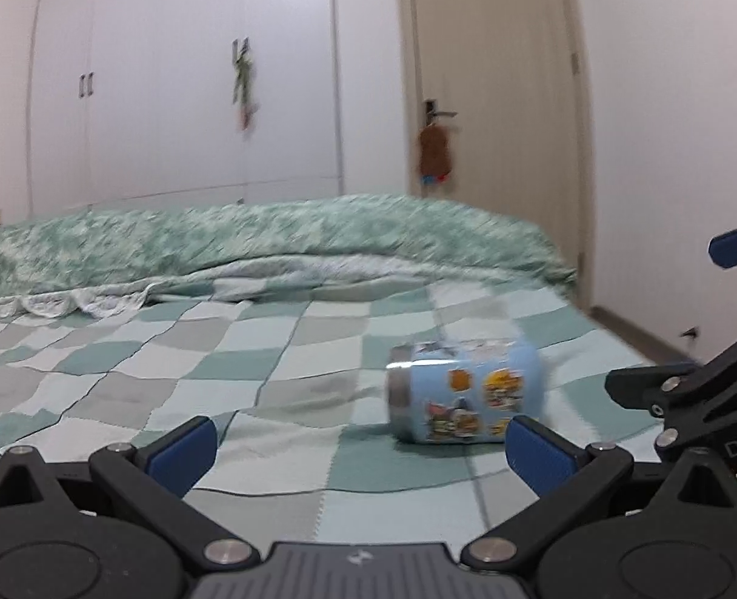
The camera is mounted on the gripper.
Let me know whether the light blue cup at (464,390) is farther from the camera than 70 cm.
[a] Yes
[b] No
[b] No
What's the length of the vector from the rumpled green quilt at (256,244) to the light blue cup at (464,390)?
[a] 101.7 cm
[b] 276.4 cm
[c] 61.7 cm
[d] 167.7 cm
[c] 61.7 cm
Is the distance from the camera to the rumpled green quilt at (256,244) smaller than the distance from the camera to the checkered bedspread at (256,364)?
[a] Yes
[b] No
[b] No
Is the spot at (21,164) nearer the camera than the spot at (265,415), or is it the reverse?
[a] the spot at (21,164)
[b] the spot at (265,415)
[b] the spot at (265,415)
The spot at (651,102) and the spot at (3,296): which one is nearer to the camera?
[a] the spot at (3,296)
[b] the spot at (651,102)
[a] the spot at (3,296)
